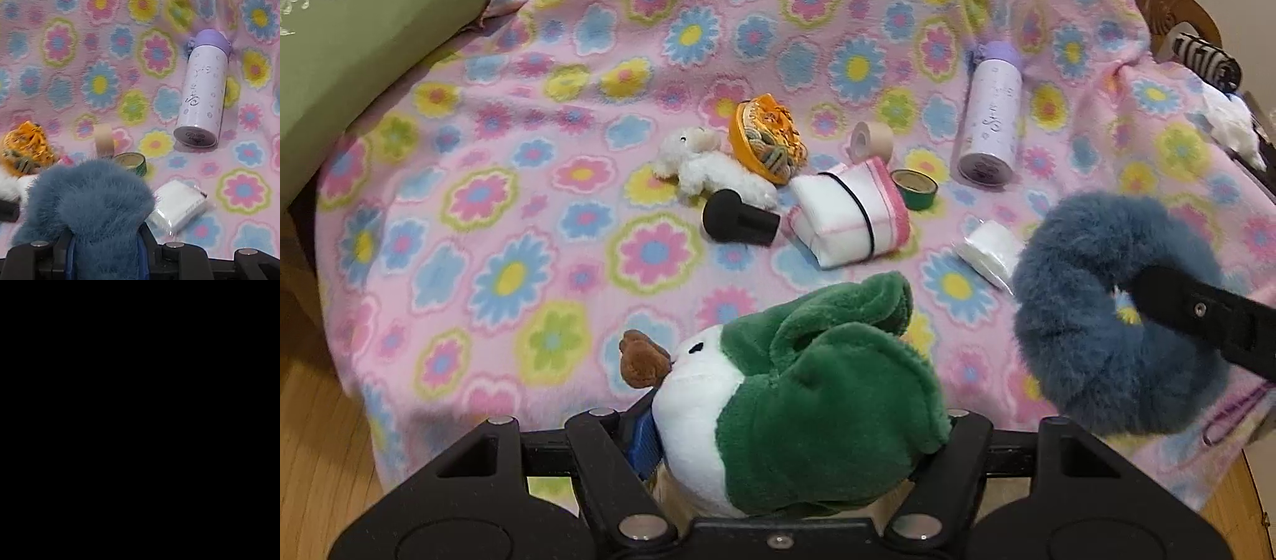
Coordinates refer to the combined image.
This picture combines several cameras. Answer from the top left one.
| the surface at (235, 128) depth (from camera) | 19 inches. |
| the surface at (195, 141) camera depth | 19 inches. |
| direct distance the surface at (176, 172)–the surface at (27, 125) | 9 inches. |
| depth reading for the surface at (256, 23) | 19 inches. |
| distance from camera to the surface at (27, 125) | 19 inches. |
